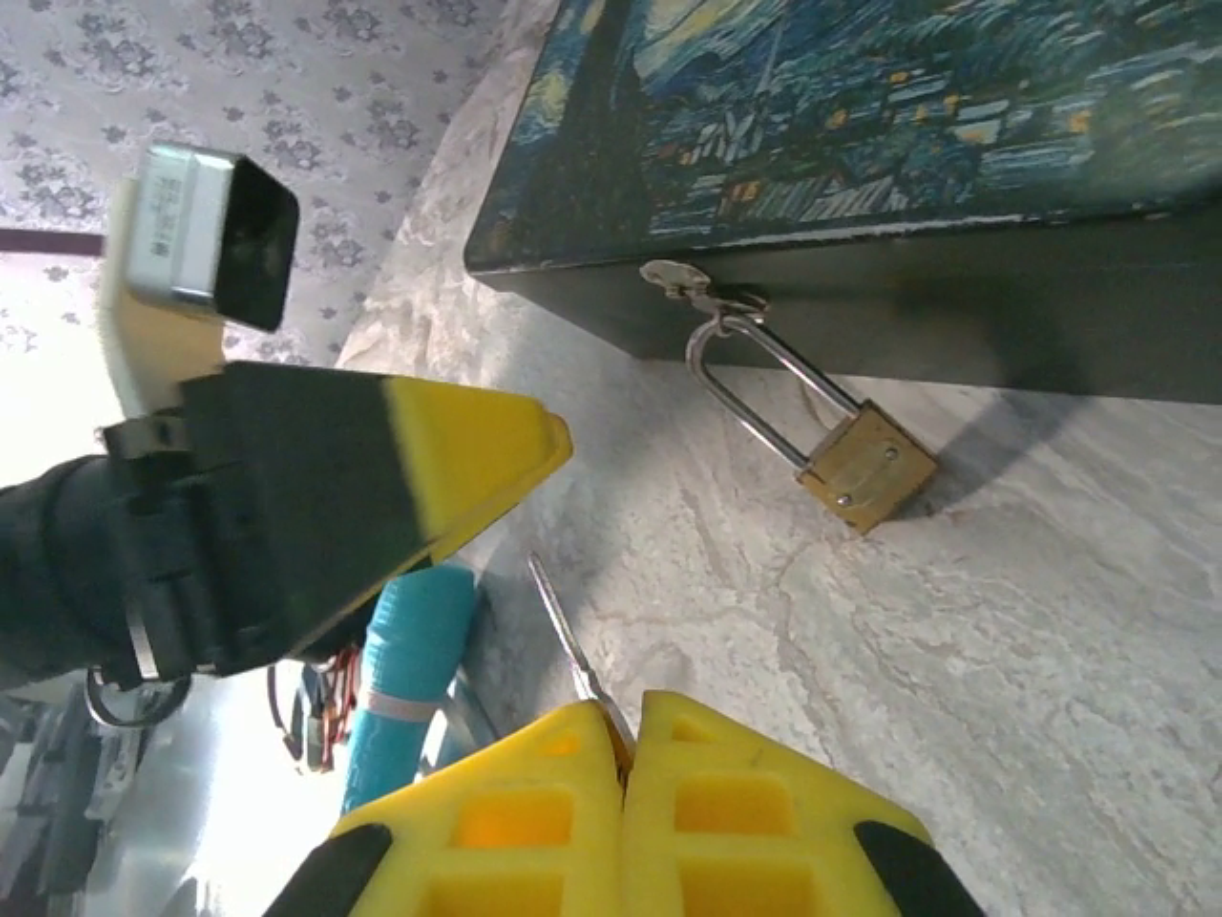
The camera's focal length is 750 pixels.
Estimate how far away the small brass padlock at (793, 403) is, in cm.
19.9
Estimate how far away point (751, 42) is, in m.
0.184
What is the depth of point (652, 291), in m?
0.218
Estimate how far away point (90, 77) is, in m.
0.540
